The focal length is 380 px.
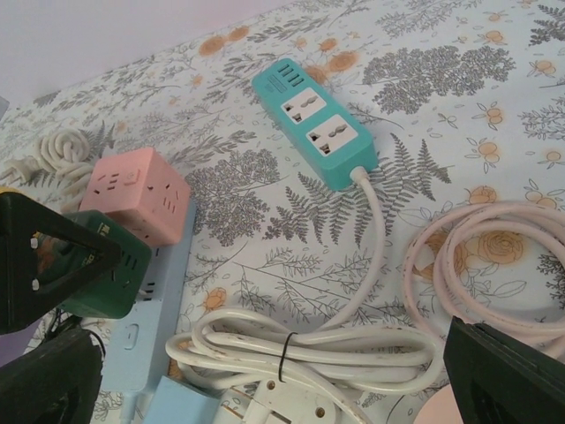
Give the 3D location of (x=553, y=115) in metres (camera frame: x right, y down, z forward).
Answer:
(0.207, -0.074, 0.293)

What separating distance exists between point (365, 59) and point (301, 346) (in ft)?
0.984

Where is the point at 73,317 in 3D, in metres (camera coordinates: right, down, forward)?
(-0.189, 0.096, 0.336)

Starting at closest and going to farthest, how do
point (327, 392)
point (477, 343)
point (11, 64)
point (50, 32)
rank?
point (477, 343) → point (327, 392) → point (50, 32) → point (11, 64)

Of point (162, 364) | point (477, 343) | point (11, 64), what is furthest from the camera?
point (11, 64)

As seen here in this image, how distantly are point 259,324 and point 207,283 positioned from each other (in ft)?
0.254

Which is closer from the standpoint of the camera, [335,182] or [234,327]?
[234,327]

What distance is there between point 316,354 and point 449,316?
91mm

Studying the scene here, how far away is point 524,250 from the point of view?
0.250 meters

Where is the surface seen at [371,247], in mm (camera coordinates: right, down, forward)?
(67, 27, 288)

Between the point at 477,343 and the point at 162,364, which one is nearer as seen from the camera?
the point at 477,343

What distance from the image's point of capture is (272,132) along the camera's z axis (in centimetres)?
38.8

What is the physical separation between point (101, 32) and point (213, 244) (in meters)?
0.390

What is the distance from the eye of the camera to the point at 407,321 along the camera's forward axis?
0.829ft

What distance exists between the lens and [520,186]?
274mm

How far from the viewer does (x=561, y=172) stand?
0.269 metres

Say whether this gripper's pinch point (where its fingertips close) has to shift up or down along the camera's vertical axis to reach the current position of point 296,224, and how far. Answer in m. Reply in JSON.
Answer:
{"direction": "up", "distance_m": 0.024}

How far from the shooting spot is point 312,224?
31.6 cm

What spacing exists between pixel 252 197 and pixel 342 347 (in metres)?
0.168

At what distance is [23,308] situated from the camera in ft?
0.581

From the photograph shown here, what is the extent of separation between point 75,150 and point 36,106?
0.240 meters

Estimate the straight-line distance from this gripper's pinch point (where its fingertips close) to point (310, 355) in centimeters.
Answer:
14.2

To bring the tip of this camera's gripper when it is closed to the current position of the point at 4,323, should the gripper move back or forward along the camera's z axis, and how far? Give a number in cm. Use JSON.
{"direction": "forward", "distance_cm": 7.5}

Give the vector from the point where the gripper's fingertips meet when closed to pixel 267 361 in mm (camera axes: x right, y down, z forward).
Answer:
(-8, 56, 134)

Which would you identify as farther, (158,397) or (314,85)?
(314,85)

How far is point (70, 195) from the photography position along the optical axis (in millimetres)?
447

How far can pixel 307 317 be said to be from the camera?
0.906 ft
